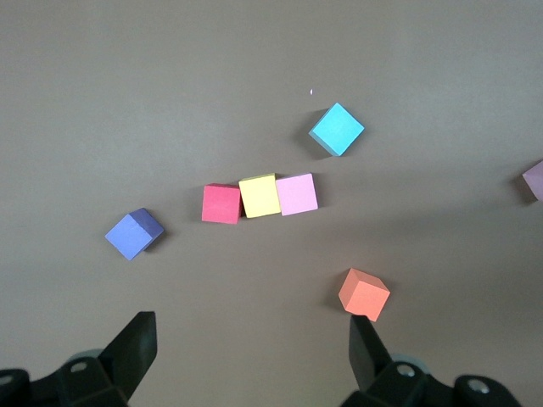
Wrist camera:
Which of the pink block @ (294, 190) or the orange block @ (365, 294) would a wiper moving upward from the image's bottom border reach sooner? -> the orange block
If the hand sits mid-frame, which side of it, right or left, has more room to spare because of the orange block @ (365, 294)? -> left
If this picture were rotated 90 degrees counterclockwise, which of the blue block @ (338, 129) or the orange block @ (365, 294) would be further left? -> the blue block
